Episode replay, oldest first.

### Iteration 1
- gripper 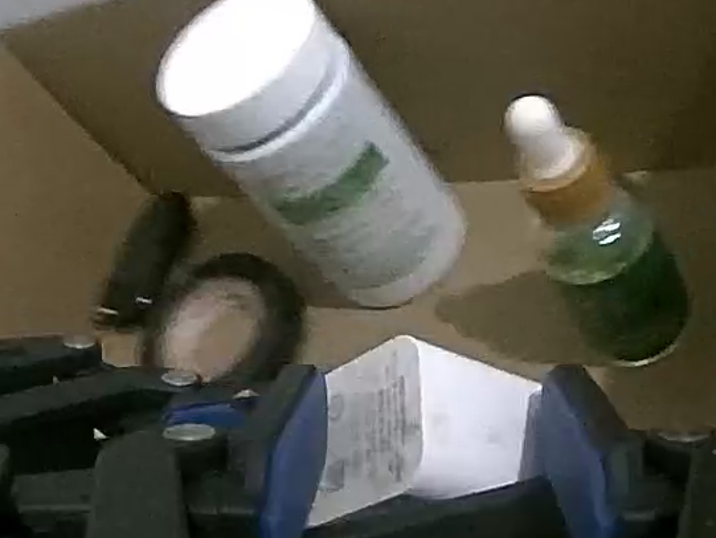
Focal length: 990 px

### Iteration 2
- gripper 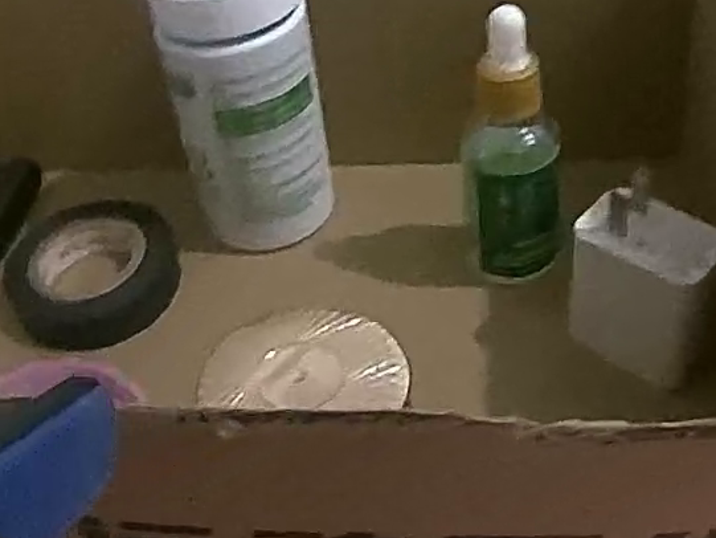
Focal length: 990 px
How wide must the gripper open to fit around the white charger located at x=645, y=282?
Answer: Approx. 4.3 cm.
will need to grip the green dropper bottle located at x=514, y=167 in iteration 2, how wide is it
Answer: Approx. 3.0 cm.
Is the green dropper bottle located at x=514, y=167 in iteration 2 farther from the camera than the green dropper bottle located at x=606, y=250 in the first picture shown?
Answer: Yep.
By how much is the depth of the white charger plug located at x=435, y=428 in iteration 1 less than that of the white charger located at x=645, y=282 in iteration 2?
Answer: 11.7 cm.
